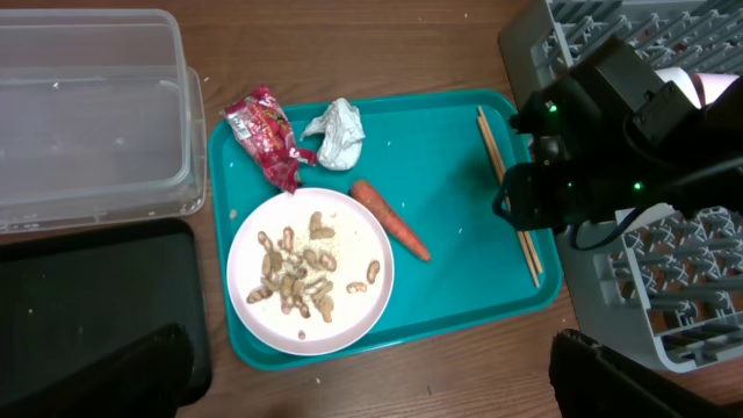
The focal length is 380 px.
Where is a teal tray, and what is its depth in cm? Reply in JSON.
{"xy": [424, 163], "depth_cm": 49.9}
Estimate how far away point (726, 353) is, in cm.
40.2
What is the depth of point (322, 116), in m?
0.459
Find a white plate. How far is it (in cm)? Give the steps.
Position in the image: (331, 337)
Opposite edges: (226, 271), (392, 271)
Size in the image = 392 - 226 = 166 px
Actual size ~ 18.7 cm
Distance from the camera = focal length * actual size / size in the image = 380 * 18.7 / 166 = 42.8 cm
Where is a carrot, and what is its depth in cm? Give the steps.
Position in the image: (365, 193)
Opposite edges: (354, 184), (430, 257)
Size in the image = sqrt((430 - 354)**2 + (257 - 184)**2) = 105 px
Actual size ~ 12.8 cm
Distance from the camera = focal length * actual size / size in the image = 380 * 12.8 / 105 = 46.3 cm
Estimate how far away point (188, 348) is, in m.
0.096
